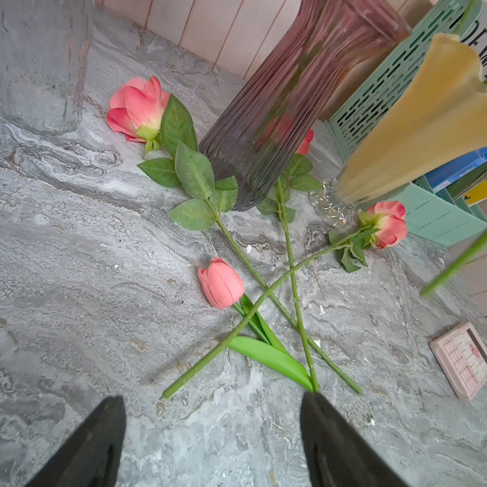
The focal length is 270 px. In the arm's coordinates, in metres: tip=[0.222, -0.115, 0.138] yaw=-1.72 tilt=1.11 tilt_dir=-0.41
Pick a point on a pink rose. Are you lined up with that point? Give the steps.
Pink rose: at (139, 100)
Where the gripper would land if it went straight down: (128, 421)
Offset right in the image ≈ -0.044 m (as if seen from straight overhead; perspective puts the point's pixel right of the landing spot)
Offset up in the image ≈ 0.271 m
Image right, in the arm's axes = (cos(yaw), sin(yaw)) = (cos(-1.72), sin(-1.72)) = (-0.149, -0.989)
Image up, in the arm's axes = (-sin(yaw), cos(yaw)) = (0.989, -0.149)
Move = offset right × image right + offset up × image up = -0.044 × (-0.149, -0.989) + 0.271 × (0.989, -0.149) = (0.275, 0.003) m
Target = tip + move = (0.222, -0.115) + (0.275, 0.003) = (0.497, -0.112) m
Length of the move = √(0.275² + 0.003²) = 0.275 m
Lined up (within 0.02 m)? 0.275 ≥ 0.02, so no
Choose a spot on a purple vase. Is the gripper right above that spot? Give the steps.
Purple vase: at (339, 31)
Where the gripper would land if it went straight down: (128, 421)
Offset right in the image ≈ 0.072 m
Offset up in the image ≈ 0.224 m
Image right, in the arm's axes = (cos(yaw), sin(yaw)) = (cos(-1.72), sin(-1.72)) = (-0.149, -0.989)
Image up, in the arm's axes = (-sin(yaw), cos(yaw)) = (0.989, -0.149)
Move = offset right × image right + offset up × image up = 0.072 × (-0.149, -0.989) + 0.224 × (0.989, -0.149) = (0.211, -0.105) m
Target = tip + move = (0.222, -0.115) + (0.211, -0.105) = (0.433, -0.220) m
Length of the move = √(0.211² + (-0.105)²) = 0.236 m
Lined up (within 0.02 m)? 0.236 ≥ 0.02, so no
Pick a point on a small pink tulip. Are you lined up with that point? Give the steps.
Small pink tulip: at (220, 281)
Where the gripper would land if it went straight down: (128, 421)
Offset right in the image ≈ 0.058 m
Offset up in the image ≈ 0.102 m
Image right, in the arm's axes = (cos(yaw), sin(yaw)) = (cos(-1.72), sin(-1.72)) = (-0.149, -0.989)
Image up, in the arm's axes = (-sin(yaw), cos(yaw)) = (0.989, -0.149)
Move = offset right × image right + offset up × image up = 0.058 × (-0.149, -0.989) + 0.102 × (0.989, -0.149) = (0.092, -0.073) m
Target = tip + move = (0.222, -0.115) + (0.092, -0.073) = (0.314, -0.188) m
Length of the move = √(0.092² + (-0.073)²) = 0.117 m
Lined up (within 0.02 m)? 0.117 ≥ 0.02, so no
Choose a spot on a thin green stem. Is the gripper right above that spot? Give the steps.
Thin green stem: at (294, 281)
Where the gripper would land if it went straight down: (128, 421)
Offset right in the image ≈ 0.170 m
Offset up in the image ≈ 0.138 m
Image right, in the arm's axes = (cos(yaw), sin(yaw)) = (cos(-1.72), sin(-1.72)) = (-0.149, -0.989)
Image up, in the arm's axes = (-sin(yaw), cos(yaw)) = (0.989, -0.149)
Move = offset right × image right + offset up × image up = 0.170 × (-0.149, -0.989) + 0.138 × (0.989, -0.149) = (0.111, -0.189) m
Target = tip + move = (0.222, -0.115) + (0.111, -0.189) = (0.333, -0.304) m
Length of the move = √(0.111² + (-0.189)²) = 0.219 m
Lined up (within 0.02 m)? 0.219 ≥ 0.02, so no
